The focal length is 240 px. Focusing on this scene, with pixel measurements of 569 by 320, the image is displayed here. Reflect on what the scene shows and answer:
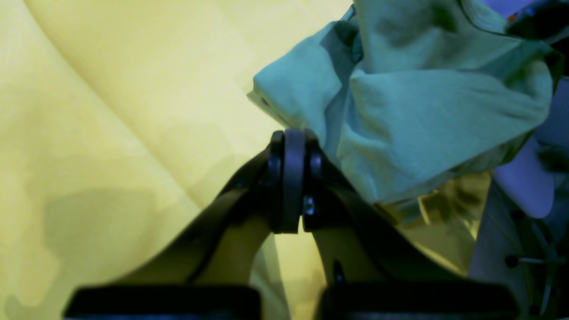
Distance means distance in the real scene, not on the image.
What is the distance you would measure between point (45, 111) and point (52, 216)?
5.4 centimetres

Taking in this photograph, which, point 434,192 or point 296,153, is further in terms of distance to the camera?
point 434,192

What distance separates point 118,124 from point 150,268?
111mm

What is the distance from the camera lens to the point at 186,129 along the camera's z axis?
0.150 m

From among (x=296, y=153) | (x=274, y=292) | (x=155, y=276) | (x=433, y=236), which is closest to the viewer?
(x=155, y=276)

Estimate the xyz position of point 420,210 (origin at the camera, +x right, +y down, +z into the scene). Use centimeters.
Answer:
(11.4, 4.2, 20.9)

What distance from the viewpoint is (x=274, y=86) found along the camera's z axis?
0.557 ft

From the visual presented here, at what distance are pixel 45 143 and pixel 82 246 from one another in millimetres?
53

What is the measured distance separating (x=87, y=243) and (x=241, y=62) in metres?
0.149

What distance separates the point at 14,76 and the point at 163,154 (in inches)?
3.10

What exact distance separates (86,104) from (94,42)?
0.141 ft

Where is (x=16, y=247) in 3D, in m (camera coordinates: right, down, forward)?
(-0.113, 0.035, 0.097)

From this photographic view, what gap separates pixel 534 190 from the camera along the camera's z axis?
35.03 inches

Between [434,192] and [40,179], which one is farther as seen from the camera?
[434,192]

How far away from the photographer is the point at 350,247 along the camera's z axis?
0.068 m

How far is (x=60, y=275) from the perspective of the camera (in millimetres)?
100

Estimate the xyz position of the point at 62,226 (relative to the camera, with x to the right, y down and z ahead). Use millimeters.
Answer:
(-102, 28, 107)

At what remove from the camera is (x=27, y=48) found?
12.3cm

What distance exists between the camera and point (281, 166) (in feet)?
0.315

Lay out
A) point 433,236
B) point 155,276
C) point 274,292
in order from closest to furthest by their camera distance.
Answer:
1. point 155,276
2. point 274,292
3. point 433,236

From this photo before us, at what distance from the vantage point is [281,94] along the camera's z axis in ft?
0.561

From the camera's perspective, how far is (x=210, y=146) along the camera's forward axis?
0.153 m
